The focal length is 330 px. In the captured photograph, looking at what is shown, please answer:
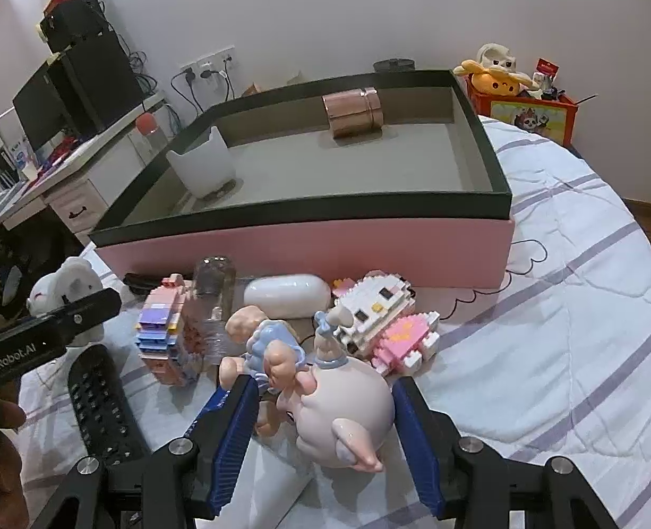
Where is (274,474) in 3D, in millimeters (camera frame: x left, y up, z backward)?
(19, -77, -103)

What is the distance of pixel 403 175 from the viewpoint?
243mm

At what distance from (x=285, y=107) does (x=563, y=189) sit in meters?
0.285

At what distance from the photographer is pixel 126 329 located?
20.2 centimetres

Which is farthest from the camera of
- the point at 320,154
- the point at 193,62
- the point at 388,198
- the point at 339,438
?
the point at 193,62

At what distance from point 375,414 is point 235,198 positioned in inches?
9.17

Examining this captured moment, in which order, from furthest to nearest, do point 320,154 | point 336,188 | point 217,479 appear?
point 320,154 > point 336,188 > point 217,479

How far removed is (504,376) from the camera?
0.409 ft

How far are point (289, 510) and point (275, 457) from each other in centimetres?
2.7

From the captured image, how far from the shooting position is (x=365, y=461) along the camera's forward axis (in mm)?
77

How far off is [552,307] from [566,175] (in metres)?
0.141

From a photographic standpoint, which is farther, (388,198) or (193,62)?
(193,62)

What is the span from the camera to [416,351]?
134mm

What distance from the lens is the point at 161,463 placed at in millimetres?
58

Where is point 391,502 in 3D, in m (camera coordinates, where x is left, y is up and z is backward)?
(-0.026, -0.090, -0.099)

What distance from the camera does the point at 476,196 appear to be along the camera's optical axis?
0.127m

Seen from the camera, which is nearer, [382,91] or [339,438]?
[339,438]

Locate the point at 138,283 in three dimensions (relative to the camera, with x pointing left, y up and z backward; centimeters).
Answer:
(13.5, -1.0, -20.9)

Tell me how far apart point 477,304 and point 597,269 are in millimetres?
87

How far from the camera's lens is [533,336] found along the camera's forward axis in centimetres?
13.3

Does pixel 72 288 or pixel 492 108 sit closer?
pixel 72 288

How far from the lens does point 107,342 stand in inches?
7.78

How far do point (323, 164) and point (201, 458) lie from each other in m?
0.256
